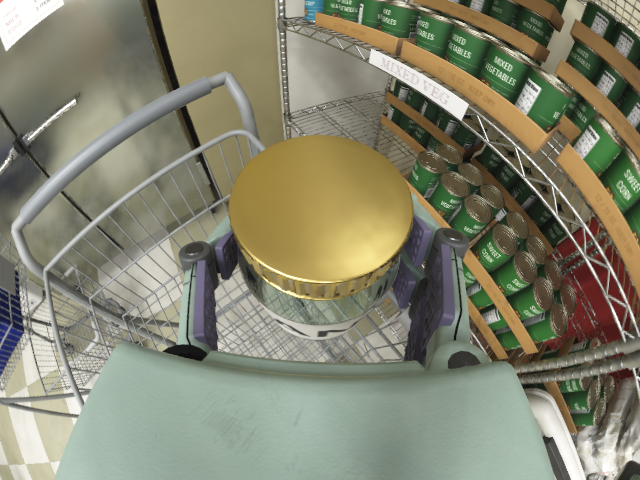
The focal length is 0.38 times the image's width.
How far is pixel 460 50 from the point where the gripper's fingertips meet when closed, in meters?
0.406

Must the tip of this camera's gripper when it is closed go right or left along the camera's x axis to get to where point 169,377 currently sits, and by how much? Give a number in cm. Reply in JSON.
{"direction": "left", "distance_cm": 2.6}

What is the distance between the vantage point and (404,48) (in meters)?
0.352

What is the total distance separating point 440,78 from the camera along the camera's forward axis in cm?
33.2

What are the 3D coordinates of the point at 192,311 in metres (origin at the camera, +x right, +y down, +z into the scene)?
(-0.039, 0.022, 0.066)

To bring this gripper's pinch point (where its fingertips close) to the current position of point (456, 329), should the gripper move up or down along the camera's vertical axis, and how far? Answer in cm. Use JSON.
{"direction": "down", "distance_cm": 2.6}

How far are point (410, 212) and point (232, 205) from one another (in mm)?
63

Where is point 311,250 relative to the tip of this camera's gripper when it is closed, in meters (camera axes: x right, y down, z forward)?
(-0.003, 0.007, -0.056)

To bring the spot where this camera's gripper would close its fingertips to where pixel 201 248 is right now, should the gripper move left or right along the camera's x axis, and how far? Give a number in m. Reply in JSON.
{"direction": "left", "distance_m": 0.049}

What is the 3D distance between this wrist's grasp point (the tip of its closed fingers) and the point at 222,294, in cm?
121.1

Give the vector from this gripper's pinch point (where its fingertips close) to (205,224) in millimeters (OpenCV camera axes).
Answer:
(-703, -91, 1262)

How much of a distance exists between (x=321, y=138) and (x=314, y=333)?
9.7 centimetres

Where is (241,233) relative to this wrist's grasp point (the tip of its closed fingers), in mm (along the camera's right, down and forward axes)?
(-26, 2, -54)

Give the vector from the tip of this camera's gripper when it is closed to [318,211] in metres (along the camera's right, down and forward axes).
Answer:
(-0.001, -0.006, -0.049)

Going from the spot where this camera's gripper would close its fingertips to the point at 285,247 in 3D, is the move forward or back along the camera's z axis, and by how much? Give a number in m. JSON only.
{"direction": "back", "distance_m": 0.056}

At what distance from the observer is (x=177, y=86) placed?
4.184 ft

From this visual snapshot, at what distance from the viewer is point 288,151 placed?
0.313ft

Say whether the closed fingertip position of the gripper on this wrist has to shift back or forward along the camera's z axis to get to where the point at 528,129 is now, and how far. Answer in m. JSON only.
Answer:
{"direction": "forward", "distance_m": 0.113}

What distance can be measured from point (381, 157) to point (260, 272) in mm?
66

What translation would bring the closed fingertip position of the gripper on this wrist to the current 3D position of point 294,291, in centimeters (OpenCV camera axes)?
(-0.9, 2.2, -4.8)
